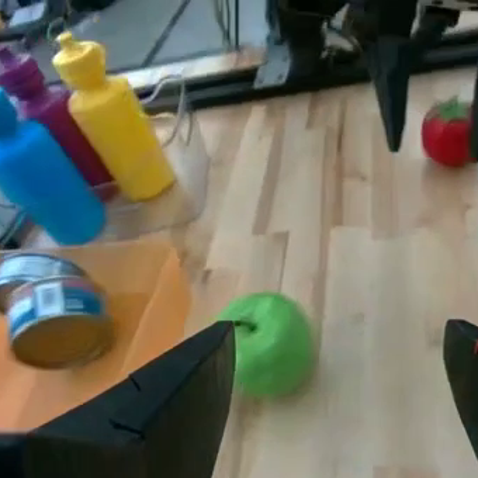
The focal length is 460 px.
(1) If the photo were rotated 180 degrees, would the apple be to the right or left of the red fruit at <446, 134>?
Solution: Right.
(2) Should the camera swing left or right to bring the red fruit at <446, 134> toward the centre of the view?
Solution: Right.
